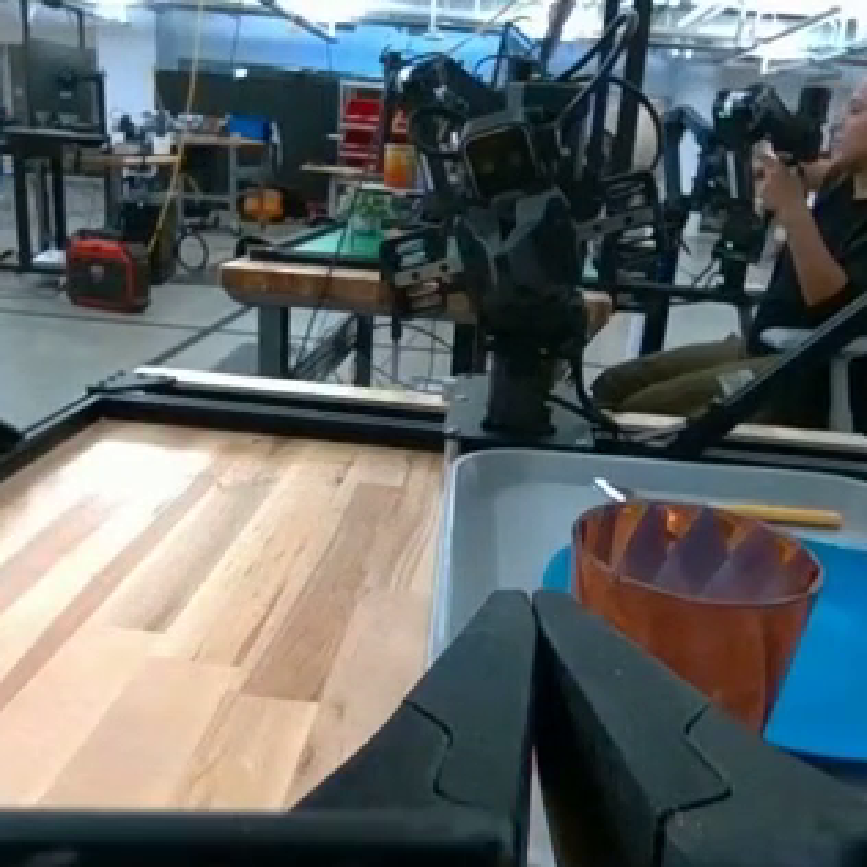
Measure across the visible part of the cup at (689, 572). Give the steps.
Real size ≈ 8.9 cm
Opposite edges: (601, 506), (794, 651)
Apparent size = √((794 - 601)² + (651 - 506)²) = 241 px
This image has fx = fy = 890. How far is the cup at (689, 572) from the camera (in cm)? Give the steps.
Distance = focal length × real size / apparent size = 890 × 8.9 / 241 = 32.9 cm
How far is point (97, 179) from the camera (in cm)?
533.8
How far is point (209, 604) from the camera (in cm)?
49.8
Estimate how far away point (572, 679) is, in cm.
8.1
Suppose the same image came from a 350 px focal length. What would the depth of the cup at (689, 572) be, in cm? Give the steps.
Distance = focal length × real size / apparent size = 350 × 8.9 / 241 = 12.9 cm
